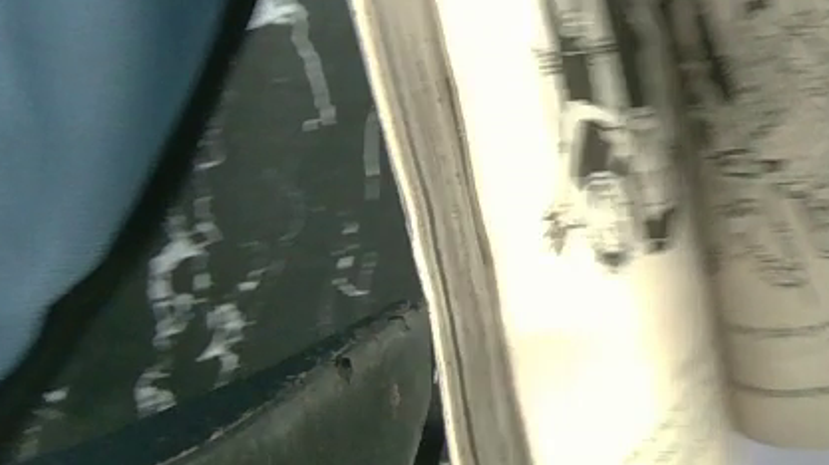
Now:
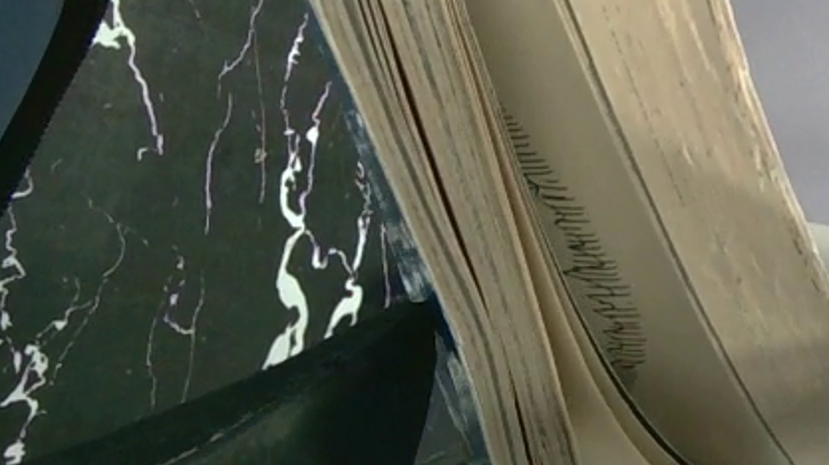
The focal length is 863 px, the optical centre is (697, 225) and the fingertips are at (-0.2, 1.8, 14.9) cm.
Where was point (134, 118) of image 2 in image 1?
[302, 91]
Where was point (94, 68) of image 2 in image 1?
[266, 45]
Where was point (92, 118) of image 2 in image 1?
[266, 92]
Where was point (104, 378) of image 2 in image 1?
[292, 335]
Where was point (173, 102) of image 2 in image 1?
[339, 73]
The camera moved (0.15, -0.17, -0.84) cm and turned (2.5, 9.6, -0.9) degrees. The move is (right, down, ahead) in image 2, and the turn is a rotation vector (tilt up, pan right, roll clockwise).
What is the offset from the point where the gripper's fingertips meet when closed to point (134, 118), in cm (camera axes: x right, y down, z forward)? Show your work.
In image 1: (302, 91)
Lens distortion: too large to triangulate
Depth by eye ≈ 28.9 cm
Right of the camera ≈ -19.2 cm
Down from the camera ≈ -3.6 cm
Offset = (right, down, depth) - fingertips = (-19.2, -3.6, 28.9) - (-0.2, 1.8, 14.9) = (-19.0, -5.4, 14.0) cm
Would closing now pinch that exact spot? no
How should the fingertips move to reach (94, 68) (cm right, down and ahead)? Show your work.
In image 1: (266, 45)
Lens distortion: too large to triangulate
Depth by eye ≈ 27.2 cm
Right of the camera ≈ -19.3 cm
Down from the camera ≈ -5.0 cm
Offset = (right, down, depth) - fingertips = (-19.3, -5.0, 27.2) - (-0.2, 1.8, 14.9) = (-19.1, -6.8, 12.3) cm
Would closing now pinch that exact spot? no
